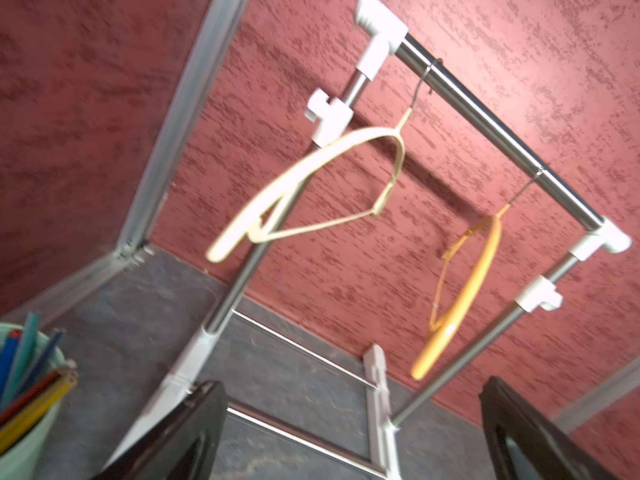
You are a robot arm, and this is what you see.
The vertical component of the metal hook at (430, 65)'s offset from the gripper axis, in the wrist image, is 11.2 cm up.
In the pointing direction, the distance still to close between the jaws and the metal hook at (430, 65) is 27.2 cm.
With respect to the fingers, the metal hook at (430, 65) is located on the right.
